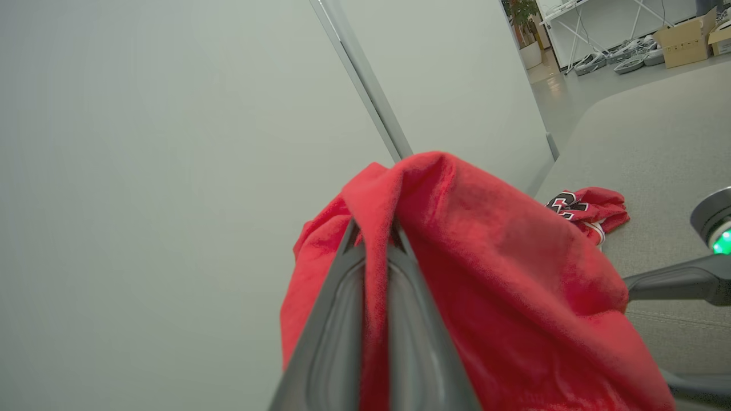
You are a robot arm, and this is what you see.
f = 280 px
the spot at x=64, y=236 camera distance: 0.35 m
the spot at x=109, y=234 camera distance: 0.38 m
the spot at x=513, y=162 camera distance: 1.12 m
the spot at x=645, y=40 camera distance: 2.58 m
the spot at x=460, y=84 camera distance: 0.94 m
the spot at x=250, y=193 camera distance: 0.51 m
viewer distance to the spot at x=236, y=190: 0.49 m
